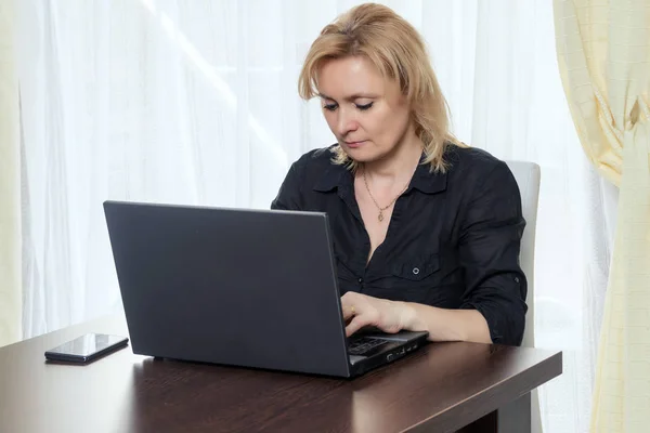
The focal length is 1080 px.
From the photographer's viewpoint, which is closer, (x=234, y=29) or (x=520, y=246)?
(x=520, y=246)

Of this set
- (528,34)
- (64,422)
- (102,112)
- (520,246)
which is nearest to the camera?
(64,422)

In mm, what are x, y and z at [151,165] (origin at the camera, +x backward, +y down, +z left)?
(-3232, -154, 520)

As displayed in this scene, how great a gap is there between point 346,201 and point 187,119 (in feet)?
3.45

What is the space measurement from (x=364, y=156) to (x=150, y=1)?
53.2 inches

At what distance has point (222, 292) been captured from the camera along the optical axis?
5.24 feet

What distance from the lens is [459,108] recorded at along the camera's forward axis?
2.74m

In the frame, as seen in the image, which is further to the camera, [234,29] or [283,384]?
[234,29]

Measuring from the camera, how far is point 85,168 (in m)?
3.38

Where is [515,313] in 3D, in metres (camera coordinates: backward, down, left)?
(-1.94, 0.17, -0.34)

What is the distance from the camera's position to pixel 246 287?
1.58 metres

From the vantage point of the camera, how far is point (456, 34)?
107 inches

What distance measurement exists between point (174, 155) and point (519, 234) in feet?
4.68

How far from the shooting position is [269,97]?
119 inches

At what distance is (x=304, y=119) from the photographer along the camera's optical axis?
294cm

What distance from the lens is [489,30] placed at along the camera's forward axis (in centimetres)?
261

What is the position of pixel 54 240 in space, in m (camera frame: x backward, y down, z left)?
(-3.42, 0.08, 0.85)

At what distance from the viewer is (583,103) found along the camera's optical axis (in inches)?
94.7

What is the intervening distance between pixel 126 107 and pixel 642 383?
5.70 ft

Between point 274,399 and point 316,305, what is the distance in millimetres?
145

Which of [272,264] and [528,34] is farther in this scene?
[528,34]

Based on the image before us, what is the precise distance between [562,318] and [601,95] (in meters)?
0.59

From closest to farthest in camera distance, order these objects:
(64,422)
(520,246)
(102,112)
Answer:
(64,422), (520,246), (102,112)
